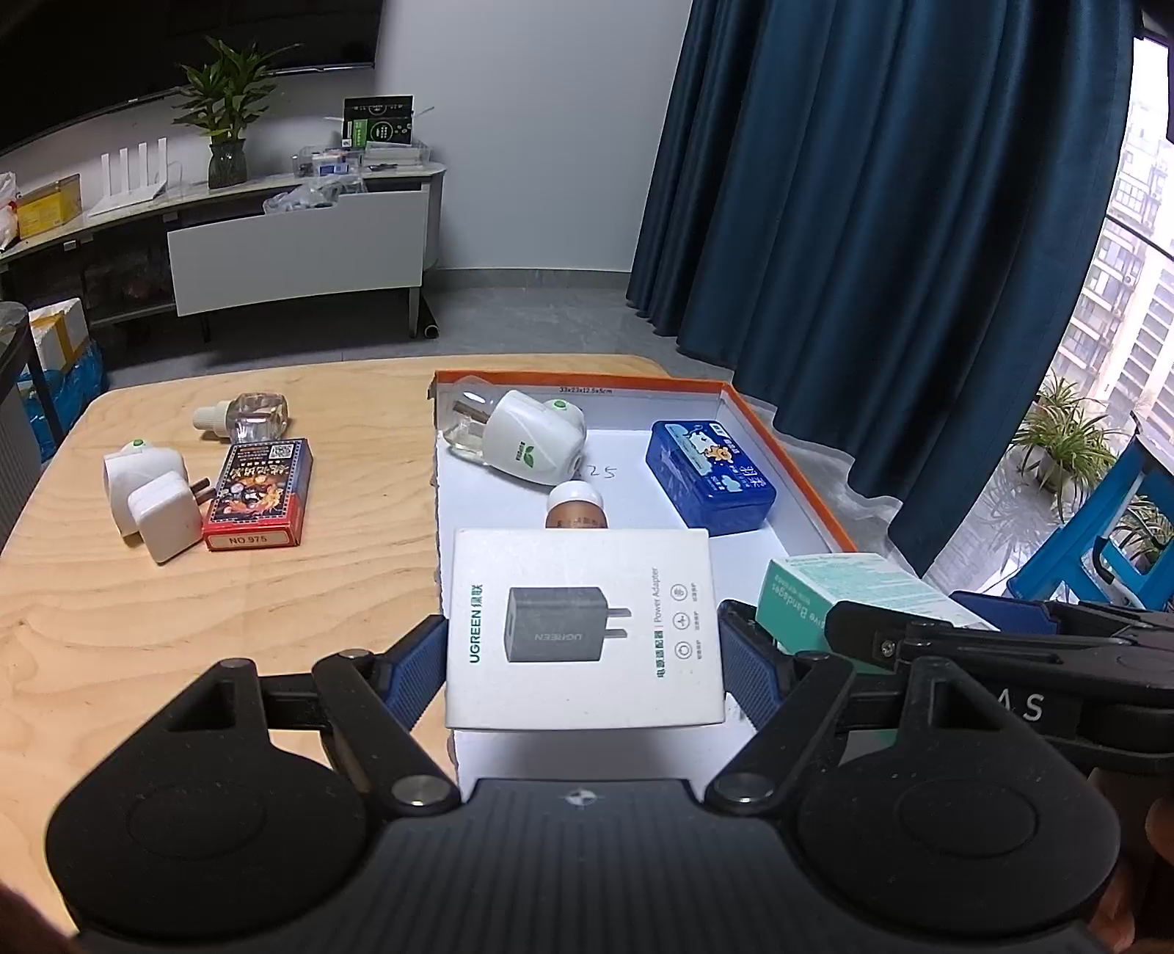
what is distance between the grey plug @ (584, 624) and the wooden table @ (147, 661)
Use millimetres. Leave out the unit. 238
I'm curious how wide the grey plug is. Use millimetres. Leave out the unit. 27
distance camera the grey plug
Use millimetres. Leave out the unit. 141
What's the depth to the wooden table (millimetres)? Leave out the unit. 204
